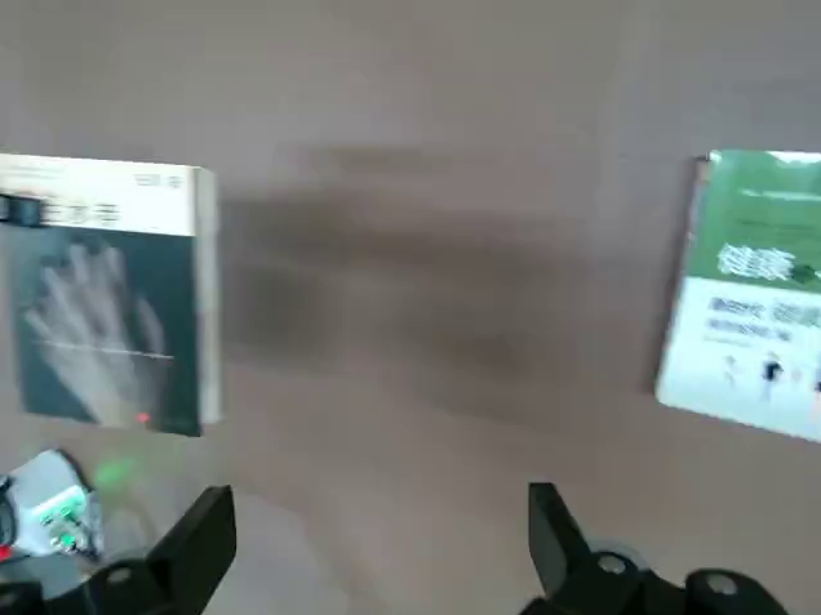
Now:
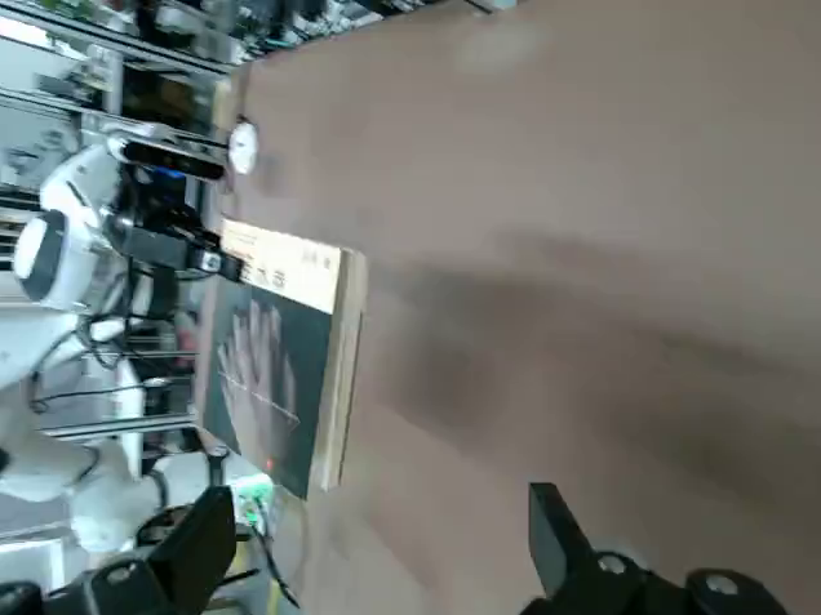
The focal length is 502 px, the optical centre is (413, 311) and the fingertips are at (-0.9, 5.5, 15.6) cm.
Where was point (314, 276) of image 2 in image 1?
[159, 200]
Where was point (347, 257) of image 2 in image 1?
[197, 173]
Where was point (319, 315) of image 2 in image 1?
[176, 241]
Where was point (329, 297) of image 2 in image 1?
[186, 218]
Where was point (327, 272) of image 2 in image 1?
[177, 193]
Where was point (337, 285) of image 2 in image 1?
[194, 204]
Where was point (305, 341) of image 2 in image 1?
[161, 273]
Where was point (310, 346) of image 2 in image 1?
[170, 277]
